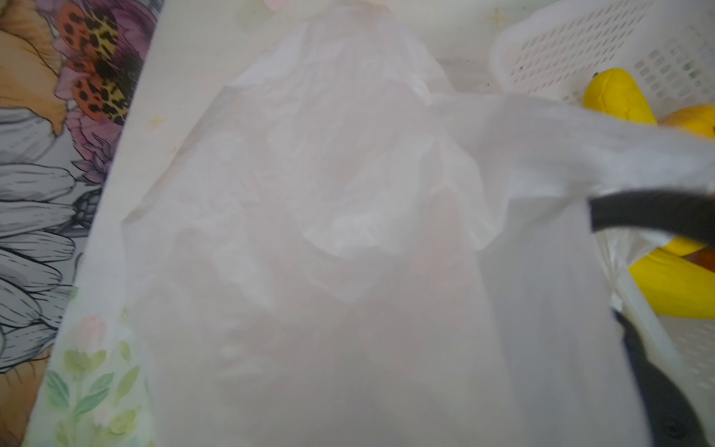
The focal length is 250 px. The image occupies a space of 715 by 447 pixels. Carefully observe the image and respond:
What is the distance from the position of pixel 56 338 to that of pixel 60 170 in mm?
206

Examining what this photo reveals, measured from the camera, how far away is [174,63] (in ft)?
1.272

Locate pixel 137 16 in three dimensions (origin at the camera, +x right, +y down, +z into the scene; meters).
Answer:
(-0.359, -0.316, 0.427)

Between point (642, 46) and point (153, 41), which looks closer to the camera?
point (642, 46)

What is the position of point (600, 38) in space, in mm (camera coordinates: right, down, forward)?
(299, -195, 296)

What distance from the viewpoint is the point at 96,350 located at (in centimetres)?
30.6

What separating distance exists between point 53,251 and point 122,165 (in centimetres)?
14.3

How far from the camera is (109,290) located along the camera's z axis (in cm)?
32.0

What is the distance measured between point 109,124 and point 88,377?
33.8cm

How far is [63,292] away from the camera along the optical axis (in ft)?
1.185

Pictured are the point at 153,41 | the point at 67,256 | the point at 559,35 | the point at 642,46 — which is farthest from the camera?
the point at 153,41

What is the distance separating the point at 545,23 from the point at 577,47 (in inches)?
3.47

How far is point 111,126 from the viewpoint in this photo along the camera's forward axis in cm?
40.2

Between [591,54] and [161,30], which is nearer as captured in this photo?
[591,54]

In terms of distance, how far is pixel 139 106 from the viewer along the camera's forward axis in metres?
0.375

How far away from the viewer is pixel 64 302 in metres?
0.362

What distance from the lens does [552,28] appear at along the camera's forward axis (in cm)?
26.1

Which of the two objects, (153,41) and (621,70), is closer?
(621,70)

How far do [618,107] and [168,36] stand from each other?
618mm

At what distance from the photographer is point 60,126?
337mm

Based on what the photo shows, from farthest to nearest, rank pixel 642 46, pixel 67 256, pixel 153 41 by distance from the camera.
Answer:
pixel 153 41 > pixel 67 256 > pixel 642 46

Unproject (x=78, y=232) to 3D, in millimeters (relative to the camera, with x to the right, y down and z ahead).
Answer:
(-401, 24, 372)

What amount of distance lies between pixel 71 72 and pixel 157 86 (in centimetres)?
9.8
